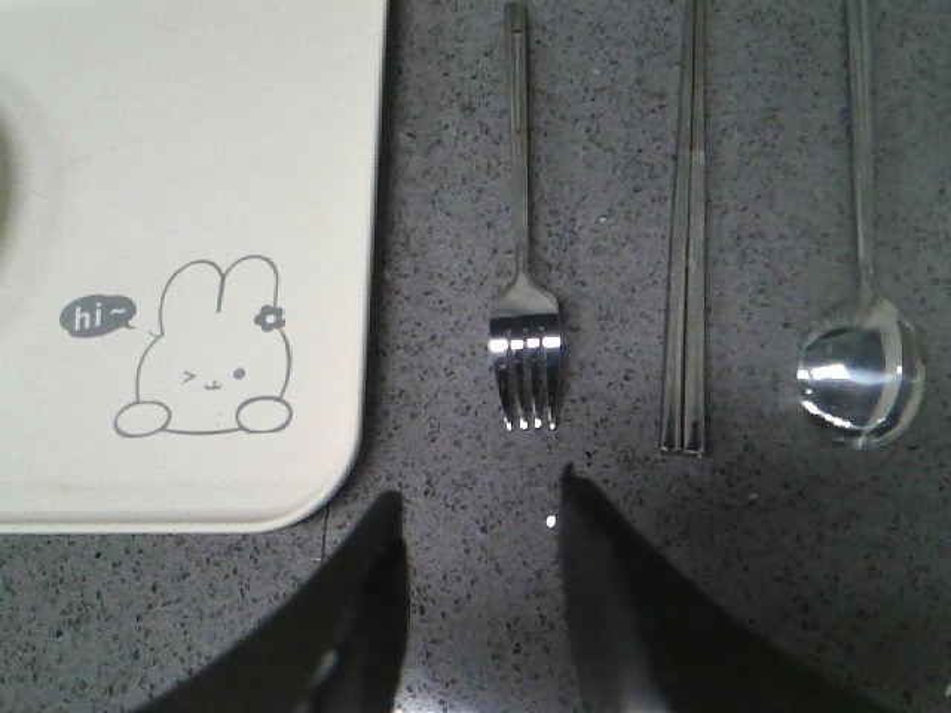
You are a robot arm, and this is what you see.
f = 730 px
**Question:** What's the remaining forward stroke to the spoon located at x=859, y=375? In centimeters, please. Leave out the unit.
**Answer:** 12.0

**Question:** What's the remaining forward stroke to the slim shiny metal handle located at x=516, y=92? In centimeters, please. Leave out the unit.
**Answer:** 21.5

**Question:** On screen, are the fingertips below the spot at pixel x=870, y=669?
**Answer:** no

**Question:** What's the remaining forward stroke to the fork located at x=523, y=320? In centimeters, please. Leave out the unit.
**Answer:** 14.6

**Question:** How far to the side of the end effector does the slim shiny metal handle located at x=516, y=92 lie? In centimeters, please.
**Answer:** right: 1.4

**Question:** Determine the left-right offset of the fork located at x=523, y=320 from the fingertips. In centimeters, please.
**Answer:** right: 1.5

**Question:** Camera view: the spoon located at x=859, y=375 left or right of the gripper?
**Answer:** right

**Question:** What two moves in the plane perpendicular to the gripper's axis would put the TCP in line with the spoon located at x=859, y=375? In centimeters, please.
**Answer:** right: 12.1 / down: 2.3

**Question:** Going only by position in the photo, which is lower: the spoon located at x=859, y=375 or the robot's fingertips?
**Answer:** the robot's fingertips

